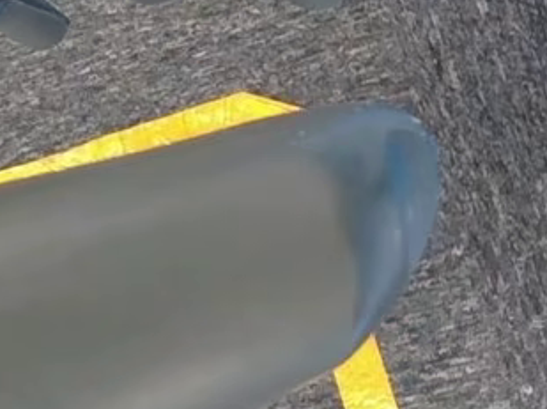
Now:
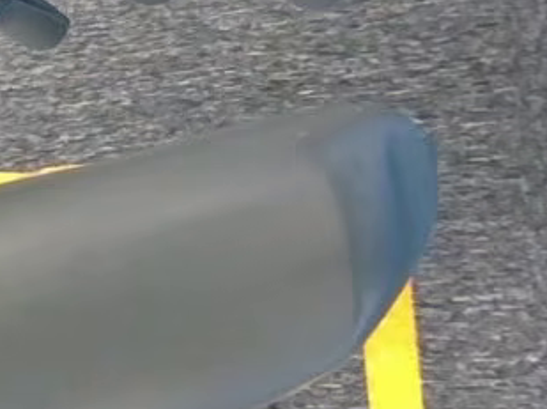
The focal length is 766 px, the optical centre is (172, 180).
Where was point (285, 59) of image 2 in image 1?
[173, 28]
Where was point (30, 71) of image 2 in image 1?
out of view
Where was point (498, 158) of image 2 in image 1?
[384, 76]
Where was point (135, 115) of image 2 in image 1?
[45, 112]
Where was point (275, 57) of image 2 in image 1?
[163, 29]
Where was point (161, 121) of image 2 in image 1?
[71, 111]
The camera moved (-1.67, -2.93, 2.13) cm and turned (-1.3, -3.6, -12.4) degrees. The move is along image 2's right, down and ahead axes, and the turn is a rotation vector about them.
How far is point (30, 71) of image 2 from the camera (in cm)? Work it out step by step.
Match in image 1: out of view, so can't triangulate
Estimated depth ≈ 51.8 cm
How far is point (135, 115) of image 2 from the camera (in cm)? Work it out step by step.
Match in image 1: (45, 112)
Lens distortion: small
Corrected for the turn = (45, 112) rotated by (1.3, 3.6, 12.4) degrees = (113, 75)
Disparity in y = 75 − 115 = -40 px
Pixels from centre = 75 − 180 = -105 px
Depth = (focal length × move down − pixels from centre × move ahead) / disparity = (766 × (-2.93) − (-105) × 2.13) / (-40) = (-2244.38 − (-223.65)) / (-40) = -2020.73 / (-40) = 50.5 cm
